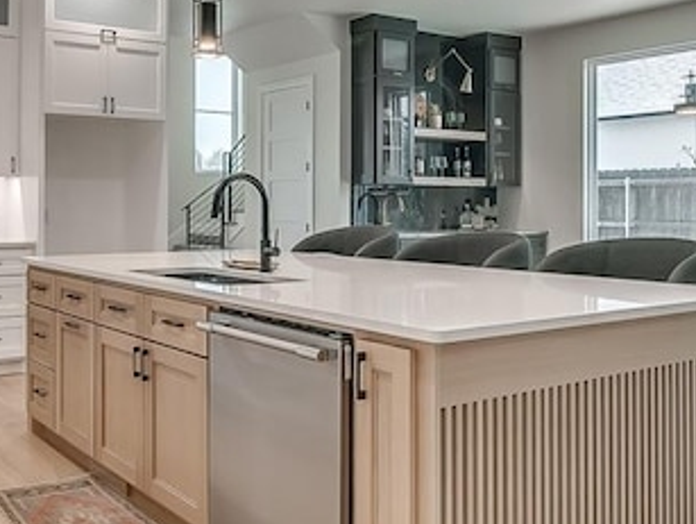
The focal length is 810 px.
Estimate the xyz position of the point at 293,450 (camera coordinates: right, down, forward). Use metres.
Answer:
(-0.15, 0.48, 2.14)

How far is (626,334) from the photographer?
7.32 feet

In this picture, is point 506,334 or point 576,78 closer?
point 506,334

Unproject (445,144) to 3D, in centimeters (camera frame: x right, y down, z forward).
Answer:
(97, -123, 861)

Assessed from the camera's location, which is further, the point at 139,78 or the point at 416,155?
the point at 416,155

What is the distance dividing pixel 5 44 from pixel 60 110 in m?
0.62

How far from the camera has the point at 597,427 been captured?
2196 millimetres

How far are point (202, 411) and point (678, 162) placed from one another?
20.4 feet

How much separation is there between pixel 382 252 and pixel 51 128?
322 cm

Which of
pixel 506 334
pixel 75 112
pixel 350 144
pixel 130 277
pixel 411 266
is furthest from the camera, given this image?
pixel 350 144

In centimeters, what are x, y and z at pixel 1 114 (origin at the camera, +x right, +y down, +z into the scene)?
(-234, -100, 515)

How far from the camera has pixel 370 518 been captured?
1.97m

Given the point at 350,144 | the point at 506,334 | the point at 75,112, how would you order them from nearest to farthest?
1. the point at 506,334
2. the point at 75,112
3. the point at 350,144

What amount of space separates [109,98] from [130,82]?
0.21 meters

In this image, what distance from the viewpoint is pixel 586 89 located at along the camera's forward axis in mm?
8203

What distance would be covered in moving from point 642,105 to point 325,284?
6.03 metres

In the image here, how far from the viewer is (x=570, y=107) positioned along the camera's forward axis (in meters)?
8.35

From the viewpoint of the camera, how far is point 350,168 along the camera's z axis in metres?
7.44

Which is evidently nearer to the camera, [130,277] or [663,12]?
[130,277]

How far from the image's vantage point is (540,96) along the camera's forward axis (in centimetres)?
859

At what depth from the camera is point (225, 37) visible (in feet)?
26.2

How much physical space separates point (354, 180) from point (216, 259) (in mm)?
3877

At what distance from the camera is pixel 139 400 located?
285cm
